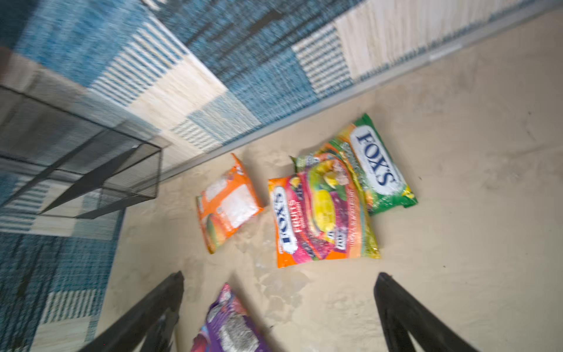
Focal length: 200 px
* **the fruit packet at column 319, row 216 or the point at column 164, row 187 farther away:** The point at column 164, row 187.
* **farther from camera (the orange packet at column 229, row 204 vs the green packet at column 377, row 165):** The orange packet.
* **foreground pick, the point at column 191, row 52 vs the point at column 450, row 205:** The point at column 450, row 205.
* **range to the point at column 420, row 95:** 293 mm.
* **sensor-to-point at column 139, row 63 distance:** 331 mm.
